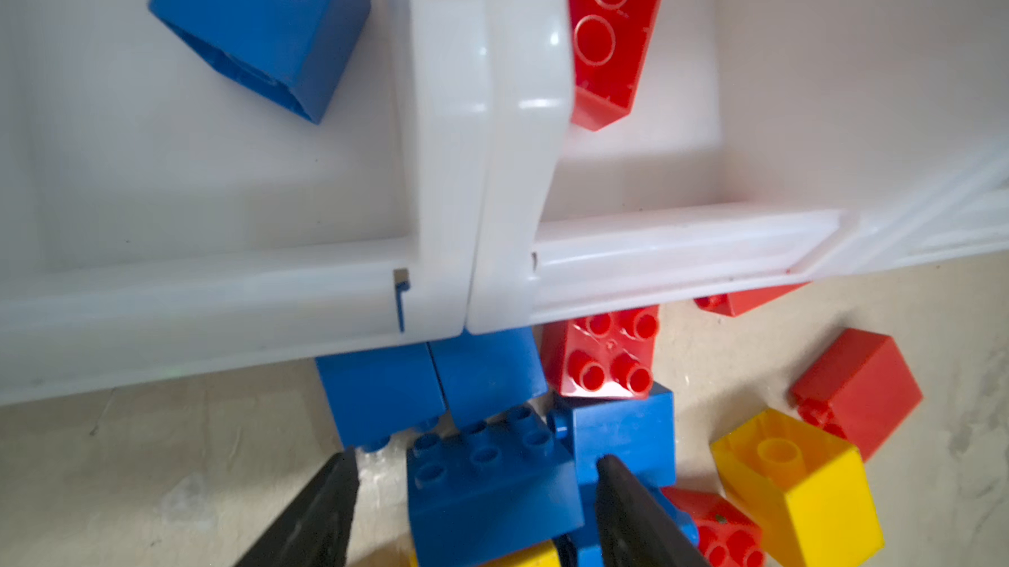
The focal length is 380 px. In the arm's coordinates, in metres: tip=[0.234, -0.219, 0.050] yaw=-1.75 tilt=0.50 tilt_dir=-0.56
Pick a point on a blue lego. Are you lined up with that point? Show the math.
Blue lego: at (488, 496)
Going straight down, the gripper lands at: (463, 443)
Error right in the image ~ 0.005 m
Error up in the image ~ -0.008 m
Image right, in the arm's axes = (cos(yaw), sin(yaw)) = (cos(-1.75), sin(-1.75)) = (-0.178, -0.984)
Image up, in the arm's axes = (-sin(yaw), cos(yaw)) = (0.984, -0.178)
Move = error right * image right + error up * image up = 0.005 * (-0.178, -0.984) + (-0.008) * (0.984, -0.178) = (-0.009, -0.003) m
Goal = tip + move = (0.234, -0.219) + (-0.009, -0.003) = (0.225, -0.222) m
Length of the move = sqrt((-0.009)**2 + (-0.003)**2) = 0.009 m
Lined up (within 0.02 m)? 0.009 < 0.02, so yes
